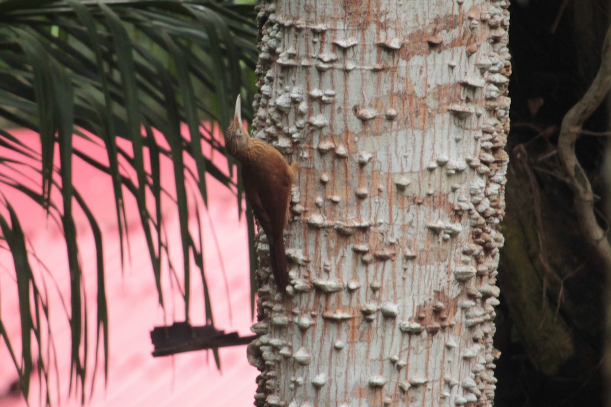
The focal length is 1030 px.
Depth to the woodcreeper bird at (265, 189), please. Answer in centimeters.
~115.2 centimeters.
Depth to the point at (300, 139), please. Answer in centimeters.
~115.5 centimeters.
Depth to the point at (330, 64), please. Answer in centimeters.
~113.6 centimeters.
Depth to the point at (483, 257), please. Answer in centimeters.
~119.3 centimeters.
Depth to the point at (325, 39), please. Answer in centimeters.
~113.9 centimeters.
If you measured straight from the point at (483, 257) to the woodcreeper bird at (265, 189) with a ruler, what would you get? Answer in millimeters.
~267 millimeters.
